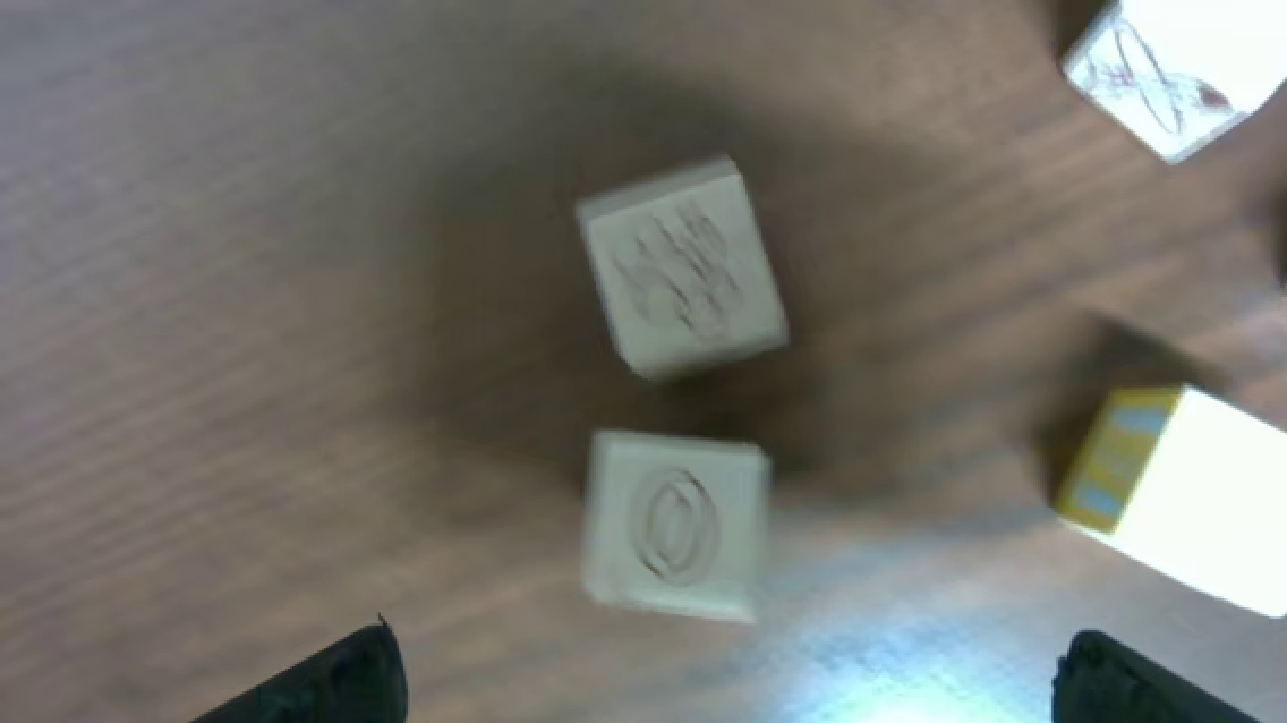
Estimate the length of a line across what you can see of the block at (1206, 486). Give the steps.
Physical span ~ 3.1 cm
Edges: (1164, 571), (1244, 413)
Apparent span = sqrt((1244 - 1164)**2 + (571 - 413)**2) = 177 px
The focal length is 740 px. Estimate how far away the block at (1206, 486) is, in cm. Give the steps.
Distance from the camera = focal length * physical span / apparent span = 740 * 3.1 / 177 = 13.0 cm
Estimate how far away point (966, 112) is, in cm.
16.3
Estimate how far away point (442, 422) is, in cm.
16.8
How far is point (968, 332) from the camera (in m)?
0.16
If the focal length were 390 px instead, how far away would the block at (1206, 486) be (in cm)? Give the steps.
Distance from the camera = focal length * physical span / apparent span = 390 * 3.1 / 177 = 6.8 cm
